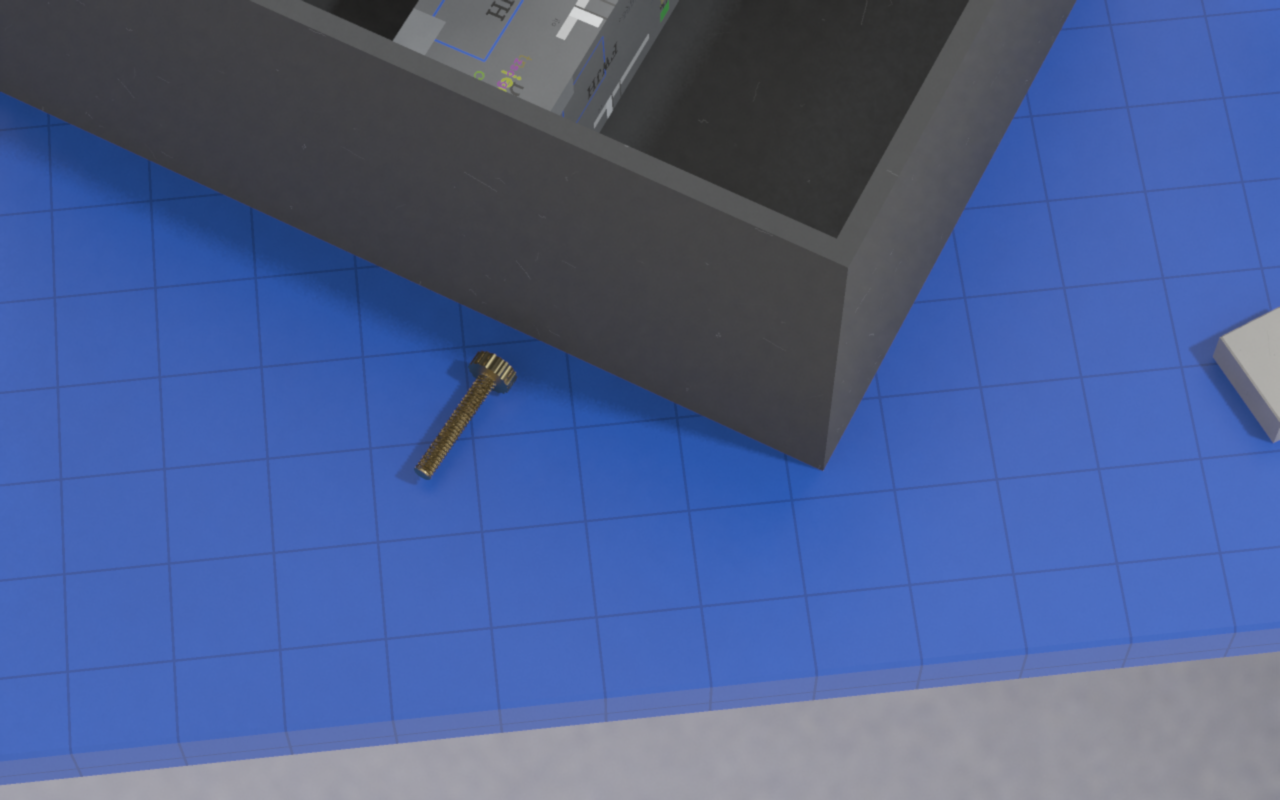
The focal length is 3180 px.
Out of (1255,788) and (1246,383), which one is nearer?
(1246,383)

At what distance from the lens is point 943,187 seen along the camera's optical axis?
1.24m

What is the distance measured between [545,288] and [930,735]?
98.0 cm

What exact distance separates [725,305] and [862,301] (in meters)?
0.05

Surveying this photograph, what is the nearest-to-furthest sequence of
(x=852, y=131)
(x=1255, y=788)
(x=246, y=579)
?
(x=246, y=579), (x=852, y=131), (x=1255, y=788)

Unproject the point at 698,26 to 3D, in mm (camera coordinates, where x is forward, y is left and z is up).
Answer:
(1352, -25, 159)

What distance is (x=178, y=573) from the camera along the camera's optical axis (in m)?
1.25

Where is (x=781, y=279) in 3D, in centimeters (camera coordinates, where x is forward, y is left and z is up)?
(114.3, -5.1, 4.3)

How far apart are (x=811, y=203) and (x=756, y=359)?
12.8 centimetres

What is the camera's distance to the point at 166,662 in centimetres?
122.9

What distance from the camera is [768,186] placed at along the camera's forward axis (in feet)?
4.32

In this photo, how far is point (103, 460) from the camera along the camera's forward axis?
1.27m

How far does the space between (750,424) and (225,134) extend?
0.783 feet

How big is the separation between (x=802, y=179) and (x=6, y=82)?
335mm

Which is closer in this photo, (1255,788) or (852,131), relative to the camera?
(852,131)

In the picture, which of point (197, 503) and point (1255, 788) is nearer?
point (197, 503)

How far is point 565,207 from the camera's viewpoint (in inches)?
46.37

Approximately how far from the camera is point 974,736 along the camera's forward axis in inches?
84.96

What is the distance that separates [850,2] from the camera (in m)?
1.36

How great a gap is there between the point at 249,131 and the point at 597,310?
155 mm

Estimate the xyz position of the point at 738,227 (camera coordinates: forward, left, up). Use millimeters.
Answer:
(1126, -35, 61)

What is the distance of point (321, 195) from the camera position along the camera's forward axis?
1.27m

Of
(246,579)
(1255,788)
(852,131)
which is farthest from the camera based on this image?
(1255,788)
